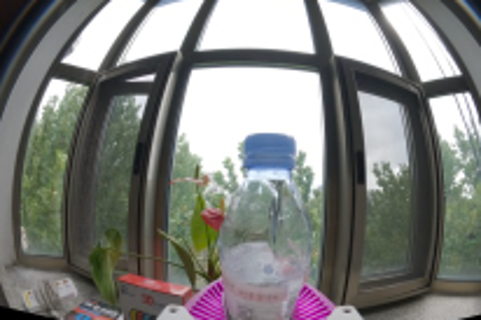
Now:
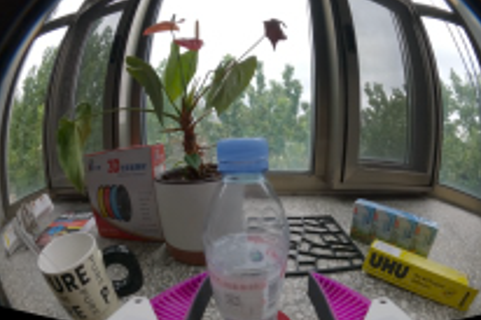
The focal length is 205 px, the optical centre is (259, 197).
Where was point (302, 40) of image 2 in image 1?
[314, 169]
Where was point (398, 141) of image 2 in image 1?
[399, 253]
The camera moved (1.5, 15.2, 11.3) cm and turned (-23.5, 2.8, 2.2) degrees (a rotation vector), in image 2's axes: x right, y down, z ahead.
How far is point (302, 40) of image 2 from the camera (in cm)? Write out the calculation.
Match in image 1: (314, 169)
Lens distortion: too large to triangulate
Depth by eye ≈ 57.6 cm
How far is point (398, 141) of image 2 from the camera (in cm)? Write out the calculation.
Match in image 1: (399, 253)
Lens distortion: too large to triangulate
Depth by eye ≈ 70.9 cm
